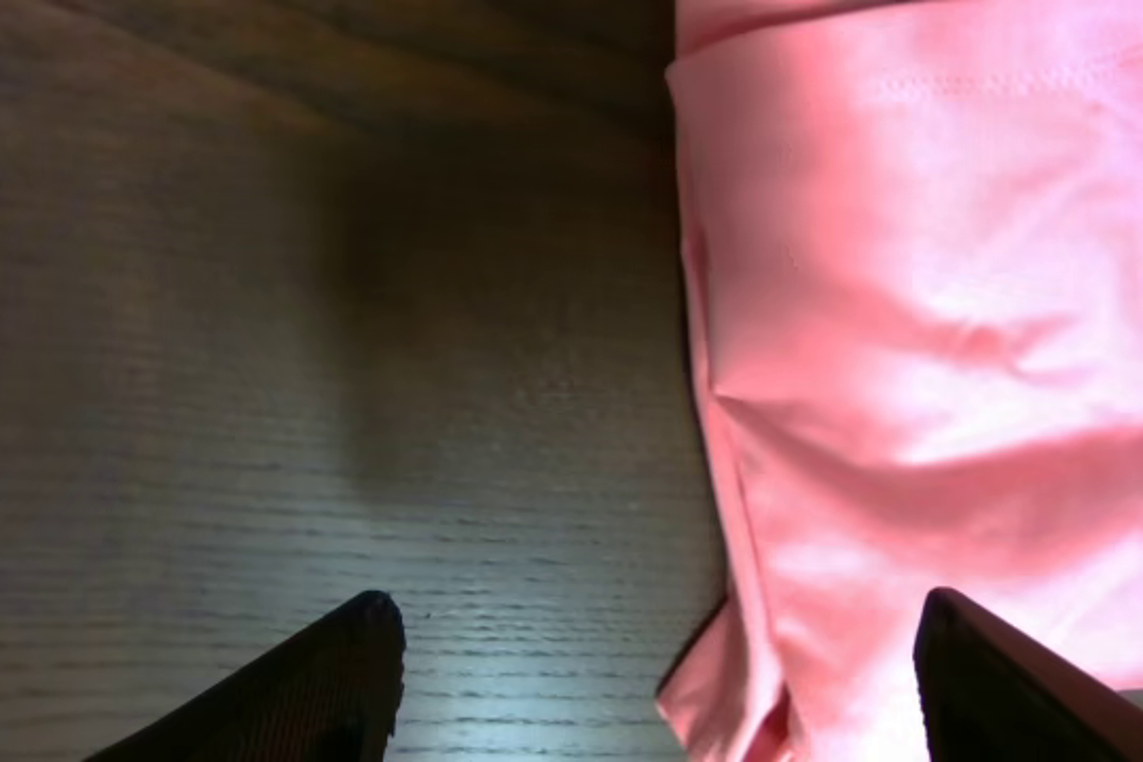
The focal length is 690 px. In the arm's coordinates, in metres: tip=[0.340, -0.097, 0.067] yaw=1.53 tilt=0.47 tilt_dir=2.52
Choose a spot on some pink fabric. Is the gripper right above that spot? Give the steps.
Pink fabric: at (1002, 178)
Spot straight below the gripper: (558, 496)
Error right in the image ≈ 0.093 m
Error up in the image ≈ 0.077 m
Image right, in the arm's axes = (cos(yaw), sin(yaw)) = (cos(1.53), sin(1.53)) = (0.041, 0.999)
Image up, in the arm's axes = (-sin(yaw), cos(yaw)) = (-0.999, 0.041)
Move = error right × image right + error up × image up = 0.093 × (0.041, 0.999) + 0.077 × (-0.999, 0.041) = (-0.073, 0.096) m
Goal = tip + move = (0.340, -0.097) + (-0.073, 0.096) = (0.267, -0.001) m
Distance to move = √((-0.073)² + 0.096²) = 0.121 m
Lined up (within 0.02 m)? 0.121 ≥ 0.02, so no
